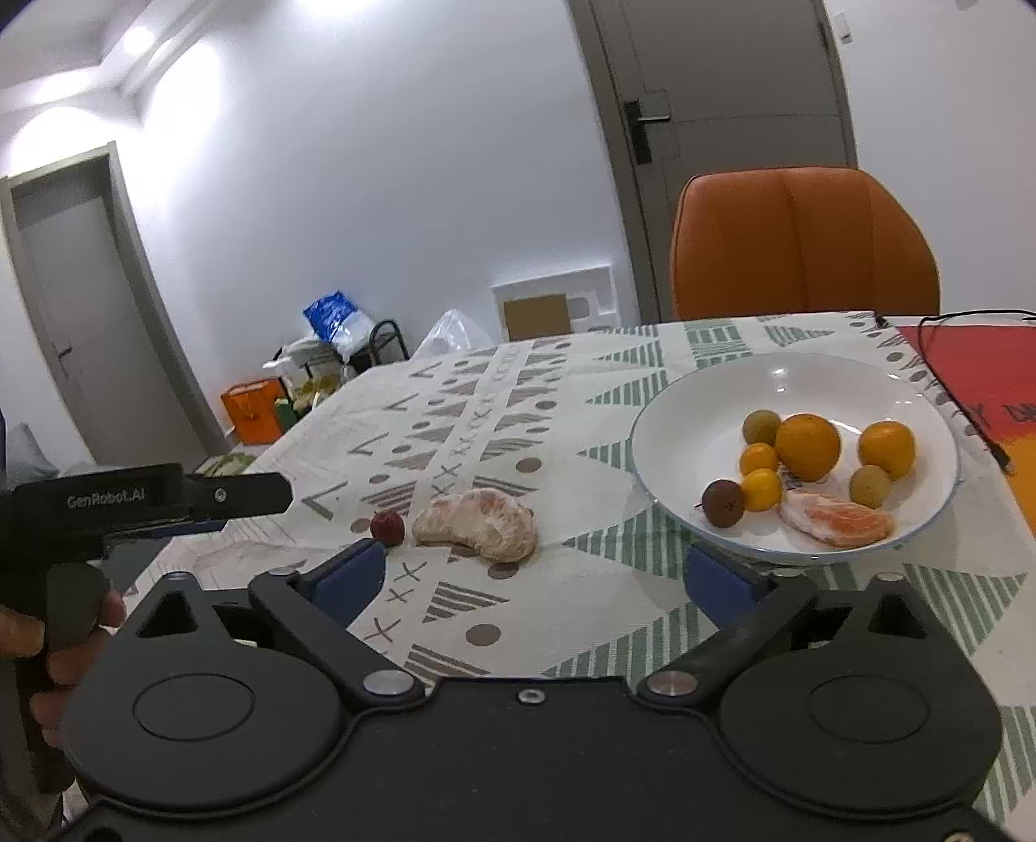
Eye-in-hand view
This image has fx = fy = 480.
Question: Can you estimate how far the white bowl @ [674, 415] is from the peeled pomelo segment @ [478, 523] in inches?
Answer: 5.9 in

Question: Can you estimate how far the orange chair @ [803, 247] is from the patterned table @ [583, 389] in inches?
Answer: 21.1 in

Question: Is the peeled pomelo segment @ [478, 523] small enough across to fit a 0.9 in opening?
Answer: no

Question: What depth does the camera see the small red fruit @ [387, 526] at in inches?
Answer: 12.3 in

